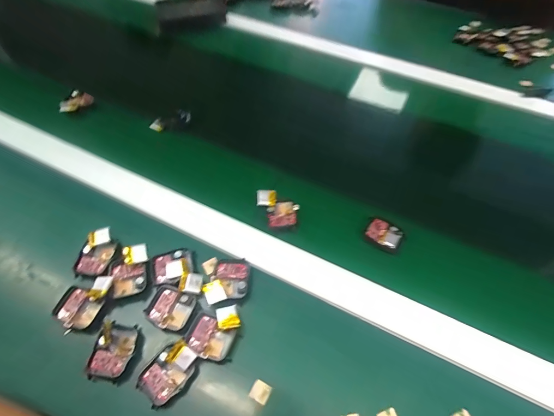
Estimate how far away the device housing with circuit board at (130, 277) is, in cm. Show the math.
Edge pixels: (121, 259), (121, 298)
Physical size ≈ 4.0 cm
Size in pixels = 298 - 259 = 39 px
Focal length ≈ 310 px
Depth = focal length · physical size / size in pixels = 310 · 4.0 / 39 = 31.8 cm
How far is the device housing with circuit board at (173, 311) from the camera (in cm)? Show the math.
Edge pixels: (182, 292), (160, 329)
Physical size ≈ 4.2 cm
Size in pixels = √((182 - 160)² + (329 - 292)²) = 43 px
Depth = focal length · physical size / size in pixels = 310 · 4.2 / 43 = 30.3 cm
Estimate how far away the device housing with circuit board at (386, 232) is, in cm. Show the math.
Edge pixels: (366, 225), (400, 243)
Physical size ≈ 4.4 cm
Size in pixels = √((400 - 366)² + (243 - 225)²) = 38 px
Depth = focal length · physical size / size in pixels = 310 · 4.4 / 38 = 35.9 cm
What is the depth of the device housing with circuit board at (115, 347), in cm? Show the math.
Edge pixels: (114, 321), (90, 379)
Physical size ≈ 5.7 cm
Size in pixels = √((114 - 90)² + (379 - 321)²) = 63 px
Depth = focal length · physical size / size in pixels = 310 · 5.7 / 63 = 28.0 cm
